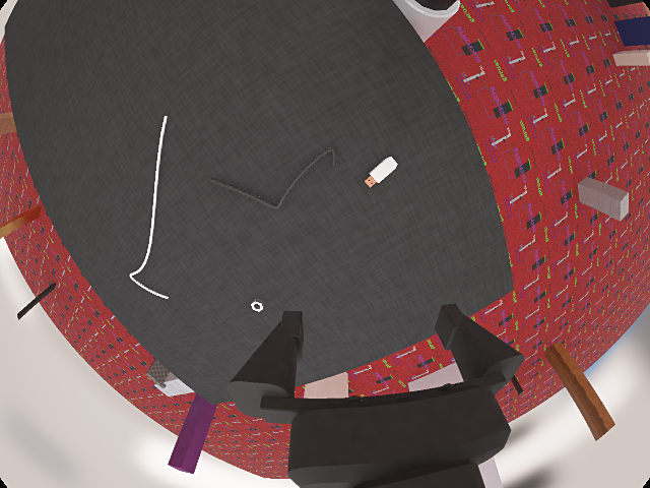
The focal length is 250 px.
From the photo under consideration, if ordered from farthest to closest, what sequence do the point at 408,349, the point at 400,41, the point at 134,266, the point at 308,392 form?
the point at 408,349, the point at 308,392, the point at 134,266, the point at 400,41

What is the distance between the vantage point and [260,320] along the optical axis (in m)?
0.429

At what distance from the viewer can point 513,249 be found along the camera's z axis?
1.250 meters

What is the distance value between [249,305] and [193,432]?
4.085 feet

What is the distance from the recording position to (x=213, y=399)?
57.6 centimetres

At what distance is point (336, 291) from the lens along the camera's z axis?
0.395 metres

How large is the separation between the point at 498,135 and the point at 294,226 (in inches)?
49.65

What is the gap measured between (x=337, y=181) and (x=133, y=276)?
446 mm

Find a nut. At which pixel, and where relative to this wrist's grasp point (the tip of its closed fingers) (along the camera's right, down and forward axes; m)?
(256, 306), offset (-0.144, 0.066, 0.284)

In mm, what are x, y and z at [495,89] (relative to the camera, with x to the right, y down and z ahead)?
(870, -787, 892)

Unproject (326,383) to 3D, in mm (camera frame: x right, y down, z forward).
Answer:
(9, 862, 1374)

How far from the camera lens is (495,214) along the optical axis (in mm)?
330

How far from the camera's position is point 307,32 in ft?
0.784

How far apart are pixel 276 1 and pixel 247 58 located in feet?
0.316

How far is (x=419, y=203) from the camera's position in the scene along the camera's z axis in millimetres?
331

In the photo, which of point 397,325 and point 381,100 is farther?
point 397,325

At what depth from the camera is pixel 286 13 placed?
0.743 feet

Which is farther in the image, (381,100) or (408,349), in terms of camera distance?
(408,349)

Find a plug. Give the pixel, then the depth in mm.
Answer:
[381, 171], 308 mm
